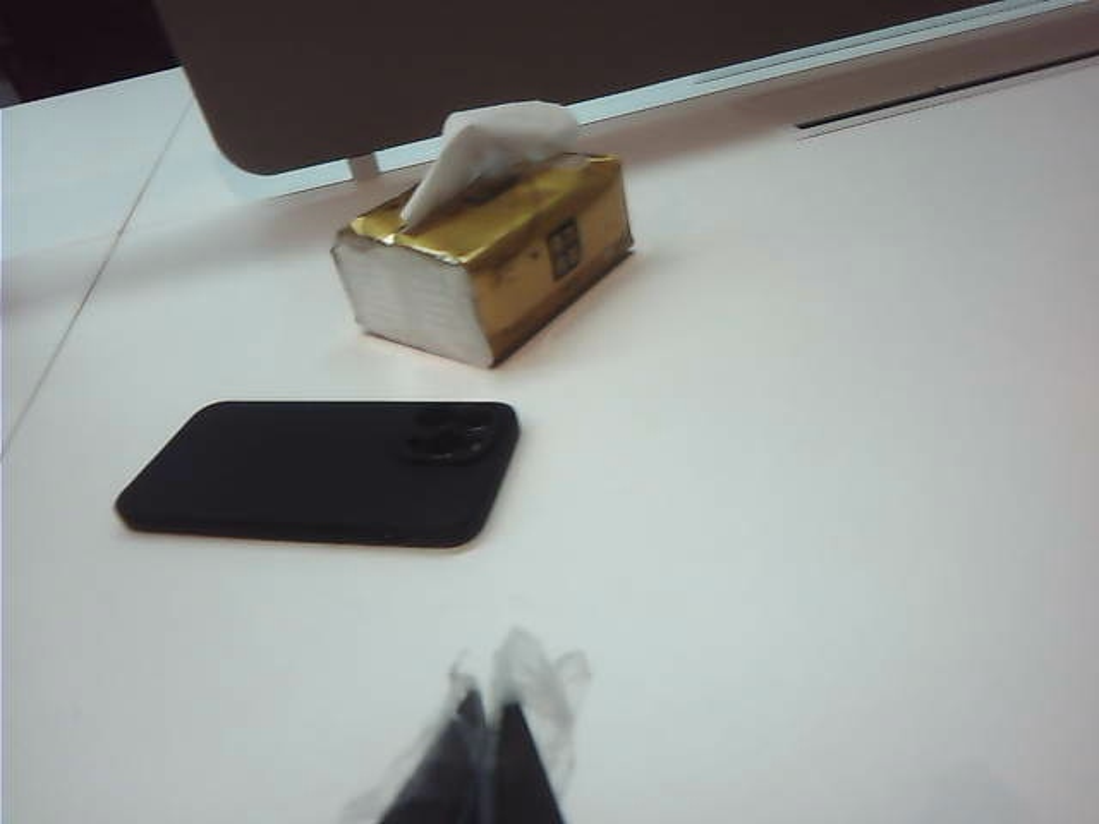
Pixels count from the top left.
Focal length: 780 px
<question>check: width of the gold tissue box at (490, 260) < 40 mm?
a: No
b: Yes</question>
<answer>a</answer>
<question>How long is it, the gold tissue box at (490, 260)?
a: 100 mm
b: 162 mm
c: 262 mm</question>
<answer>b</answer>
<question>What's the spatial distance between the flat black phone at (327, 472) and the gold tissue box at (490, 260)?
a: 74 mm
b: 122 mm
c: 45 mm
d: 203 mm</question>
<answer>b</answer>
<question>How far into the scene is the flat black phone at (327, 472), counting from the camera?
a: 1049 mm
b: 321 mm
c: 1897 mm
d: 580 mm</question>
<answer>b</answer>
